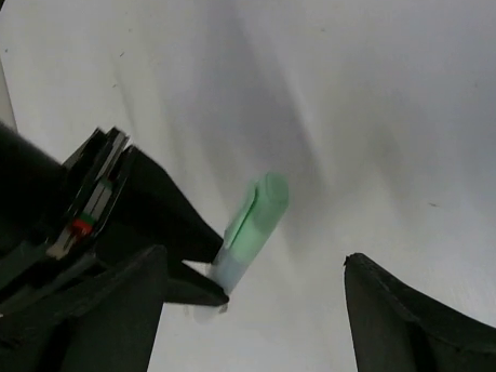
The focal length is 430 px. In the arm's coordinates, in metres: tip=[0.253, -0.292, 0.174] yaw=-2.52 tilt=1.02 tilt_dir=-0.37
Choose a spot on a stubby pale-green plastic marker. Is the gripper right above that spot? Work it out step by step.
Stubby pale-green plastic marker: pixel (265, 203)
Spot straight below the gripper: (429, 224)
Offset right in the picture ≈ -0.027 m
Offset up in the picture ≈ 0.017 m
Picture right, in the arm's axes = (cos(yaw), sin(yaw)) = (cos(-2.52), sin(-2.52)) = (-0.813, -0.582)
Picture up, in the arm's axes = (-sin(yaw), cos(yaw)) = (0.582, -0.813)
Move = offset right × picture right + offset up × picture up = -0.027 × (-0.813, -0.582) + 0.017 × (0.582, -0.813) = (0.032, 0.002) m
New position = tip + move = (0.253, -0.292) + (0.032, 0.002) = (0.285, -0.290) m
Length of the move = √(0.032² + 0.002²) = 0.032 m
Lined up (within 0.02 m)? 0.032 ≥ 0.02, so no
